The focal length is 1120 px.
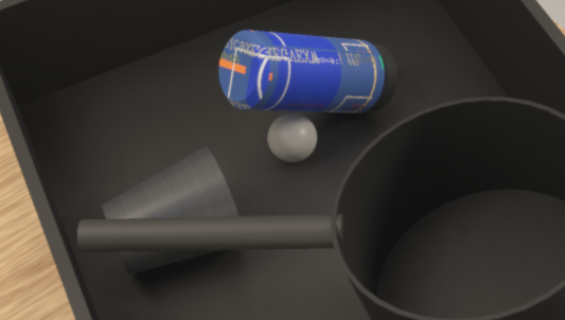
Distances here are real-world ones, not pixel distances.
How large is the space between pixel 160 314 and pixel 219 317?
4.6cm

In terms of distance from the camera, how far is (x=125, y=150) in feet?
3.078

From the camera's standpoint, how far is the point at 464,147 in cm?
76.2

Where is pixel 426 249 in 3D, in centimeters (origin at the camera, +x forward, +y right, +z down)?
(77.9, 10.0, 6.2)

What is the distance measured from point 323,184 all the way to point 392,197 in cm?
14.3

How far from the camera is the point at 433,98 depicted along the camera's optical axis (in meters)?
0.946

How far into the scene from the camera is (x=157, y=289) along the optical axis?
86.2cm

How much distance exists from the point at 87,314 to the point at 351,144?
0.970 ft

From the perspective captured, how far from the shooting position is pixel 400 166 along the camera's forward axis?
758 mm

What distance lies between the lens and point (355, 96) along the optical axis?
0.888 meters

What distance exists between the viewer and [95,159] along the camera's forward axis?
0.936 m

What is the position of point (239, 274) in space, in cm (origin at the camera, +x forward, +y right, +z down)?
(86.4, -3.4, 8.9)

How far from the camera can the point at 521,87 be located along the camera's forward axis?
90.8 centimetres

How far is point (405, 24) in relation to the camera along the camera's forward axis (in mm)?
993

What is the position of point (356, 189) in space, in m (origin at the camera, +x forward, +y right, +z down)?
(0.732, 0.048, 0.019)
